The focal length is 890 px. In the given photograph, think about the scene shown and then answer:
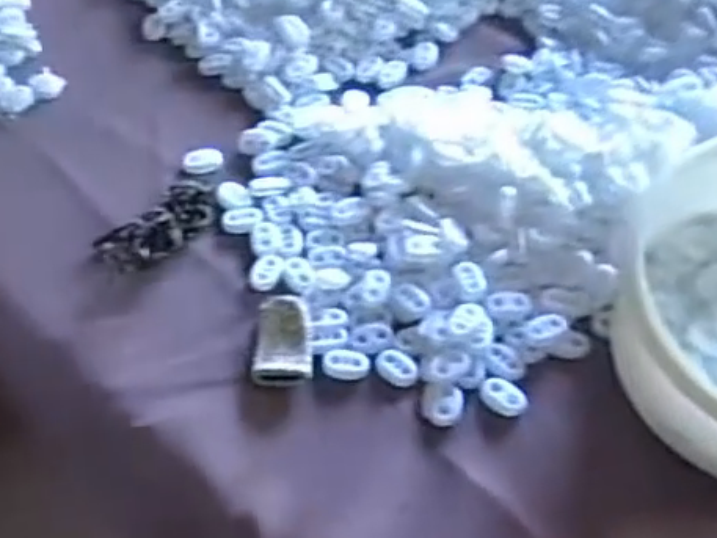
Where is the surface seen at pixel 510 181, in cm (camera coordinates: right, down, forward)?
(7.6, -4.4, 47.1)

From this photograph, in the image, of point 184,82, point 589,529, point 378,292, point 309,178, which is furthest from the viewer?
point 184,82

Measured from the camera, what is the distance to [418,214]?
0.488 meters

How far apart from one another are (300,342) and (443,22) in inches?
10.22

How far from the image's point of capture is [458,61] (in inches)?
22.85

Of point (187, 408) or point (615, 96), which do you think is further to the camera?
point (615, 96)

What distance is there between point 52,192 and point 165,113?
8.6 cm

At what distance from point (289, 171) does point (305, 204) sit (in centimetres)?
2.7

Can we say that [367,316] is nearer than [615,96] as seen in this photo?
Yes

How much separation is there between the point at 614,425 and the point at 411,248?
0.436ft

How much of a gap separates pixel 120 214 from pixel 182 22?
157 millimetres

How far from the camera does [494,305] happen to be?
45.4 cm

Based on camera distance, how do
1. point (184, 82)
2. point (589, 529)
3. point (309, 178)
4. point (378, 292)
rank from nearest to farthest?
1. point (589, 529)
2. point (378, 292)
3. point (309, 178)
4. point (184, 82)

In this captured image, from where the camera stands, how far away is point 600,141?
487mm

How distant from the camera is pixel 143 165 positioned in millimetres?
521

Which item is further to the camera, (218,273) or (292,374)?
(218,273)

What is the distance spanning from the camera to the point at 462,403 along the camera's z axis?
1.397 ft

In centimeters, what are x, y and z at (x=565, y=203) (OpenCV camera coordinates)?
(10.3, -3.2, 46.7)

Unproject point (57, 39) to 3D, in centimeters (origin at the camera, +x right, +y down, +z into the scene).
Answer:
(-20.1, -15.0, 58.6)

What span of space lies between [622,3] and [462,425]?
0.304 meters

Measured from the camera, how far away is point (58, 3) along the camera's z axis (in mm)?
609

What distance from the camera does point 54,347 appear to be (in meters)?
0.446

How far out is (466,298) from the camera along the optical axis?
45.4 cm
